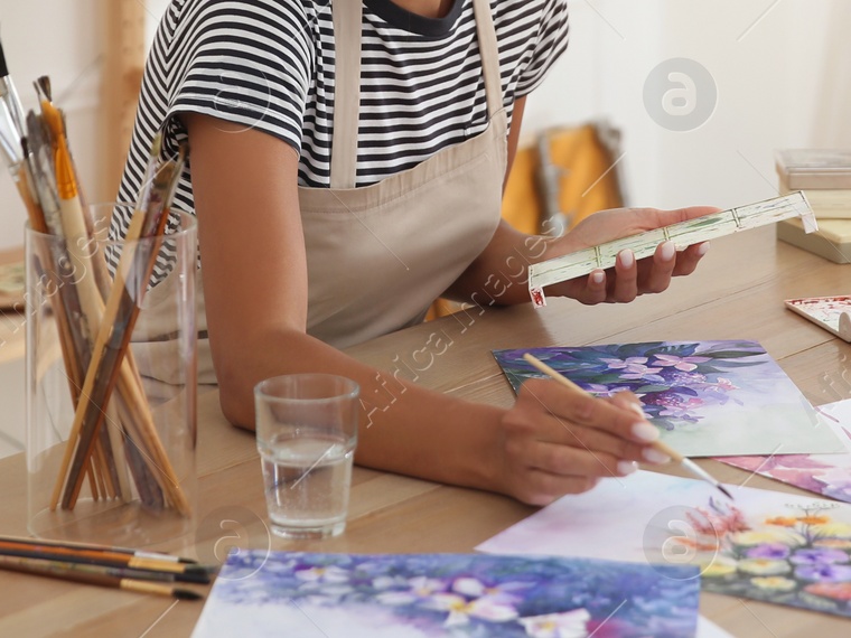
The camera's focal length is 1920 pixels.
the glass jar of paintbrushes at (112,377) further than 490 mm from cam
Yes.
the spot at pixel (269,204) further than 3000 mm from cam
No.
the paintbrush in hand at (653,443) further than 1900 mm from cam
No.
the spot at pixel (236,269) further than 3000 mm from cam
No.
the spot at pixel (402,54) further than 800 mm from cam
Yes.
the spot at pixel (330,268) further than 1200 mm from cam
Yes.
